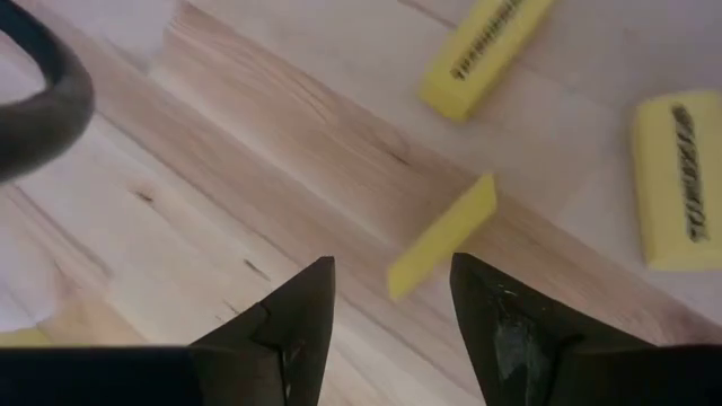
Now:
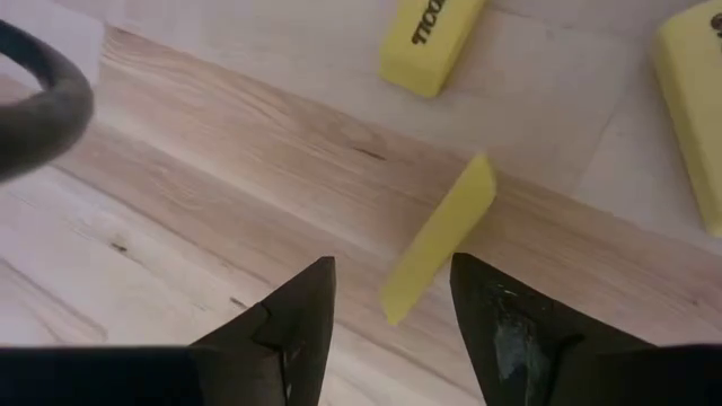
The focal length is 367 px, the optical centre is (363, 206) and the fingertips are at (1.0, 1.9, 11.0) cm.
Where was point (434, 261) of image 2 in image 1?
[436, 254]
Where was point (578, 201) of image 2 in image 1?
[556, 226]
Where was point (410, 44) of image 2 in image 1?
[449, 77]
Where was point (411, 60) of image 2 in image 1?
[448, 89]
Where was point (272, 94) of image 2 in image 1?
[321, 90]
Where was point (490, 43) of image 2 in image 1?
[512, 90]
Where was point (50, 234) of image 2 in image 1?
[78, 174]
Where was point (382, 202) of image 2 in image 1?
[397, 199]
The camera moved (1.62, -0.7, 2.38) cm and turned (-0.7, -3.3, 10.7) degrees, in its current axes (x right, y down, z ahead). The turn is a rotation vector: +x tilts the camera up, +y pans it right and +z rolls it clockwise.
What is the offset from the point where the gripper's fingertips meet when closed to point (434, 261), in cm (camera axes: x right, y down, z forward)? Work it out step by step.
In image 1: (436, 254)
Lens distortion: small
With the camera's turn undone = (436, 254) rotated by (0.7, 3.3, -10.7) degrees = (465, 234)
Shift in x = 465 - 434 = 31 px
Pixels from centre = 465 - 363 = 102 px
Depth = (focal length * move right - pixels from centre * move ahead) / shift = (367 * 1.62 - 102 * 2.38) / 31 = (594.54 - 242.76) / 31 = 351.78 / 31 = 11.3 cm
Right of the camera = (x - centre x) * depth / focal length = (434 - 363) * 11.3 / 367 = 2.2 cm
Down from the camera = (y - centre y) * depth / focal length = (261 - 206) * 11.3 / 367 = 1.7 cm
From the fingertips = (right, down, depth) - fingertips = (2.2, 1.7, 11.3) - (1.0, 1.9, 11.0) = (1.2, -0.2, 0.3) cm
Is that point where the fingertips would close? yes
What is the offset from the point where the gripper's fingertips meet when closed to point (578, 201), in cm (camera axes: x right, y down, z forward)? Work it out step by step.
In image 1: (556, 226)
Lens distortion: small
With the camera's turn undone = (556, 226) rotated by (0.7, 3.3, -10.7) degrees = (584, 183)
Shift in y = 183 - 201 = -18 px
Pixels from centre = 183 - 206 = -23 px
Depth = (focal length * move down - pixels from centre * move ahead) / shift = (367 * (-0.7) - (-23) * 2.38) / (-18) = (-256.9 - (-54.74)) / (-18) = -202.16 / (-18) = 11.2 cm
Right of the camera = (x - centre x) * depth / focal length = (578 - 363) * 11.2 / 367 = 6.6 cm
Down from the camera = (y - centre y) * depth / focal length = (201 - 206) * 11.2 / 367 = -0.2 cm
From the fingertips = (right, down, depth) - fingertips = (6.6, -0.2, 11.2) - (1.0, 1.9, 11.0) = (5.6, -2.1, 0.2) cm
Is that point where the fingertips would close? no
